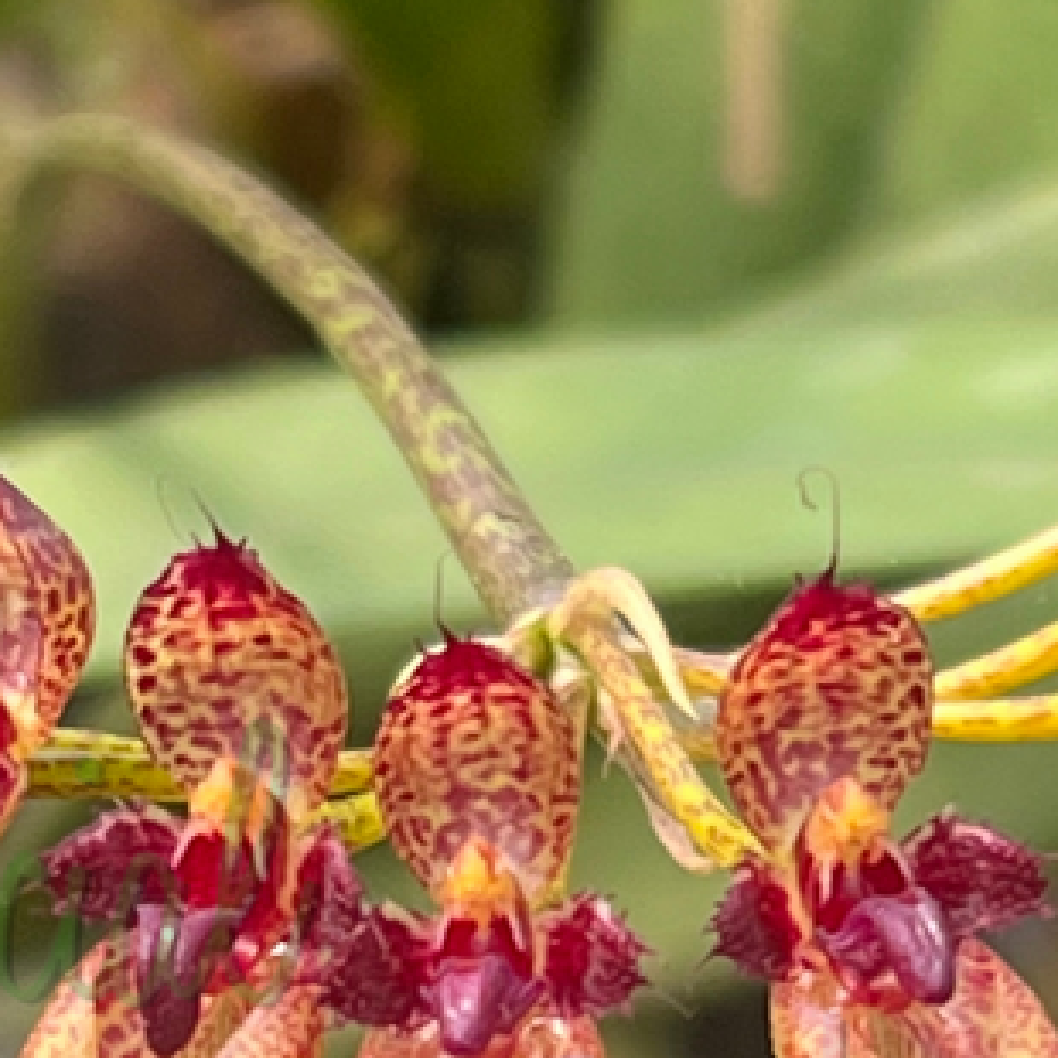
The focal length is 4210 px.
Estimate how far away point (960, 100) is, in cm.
14.7
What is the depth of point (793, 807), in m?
0.075
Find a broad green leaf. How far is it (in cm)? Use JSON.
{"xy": [360, 534], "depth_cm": 11.1}
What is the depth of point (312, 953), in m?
0.075
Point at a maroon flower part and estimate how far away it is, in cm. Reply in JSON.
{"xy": [240, 796], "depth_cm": 7.5}
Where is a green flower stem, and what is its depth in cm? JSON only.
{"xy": [349, 342], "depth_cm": 8.5}
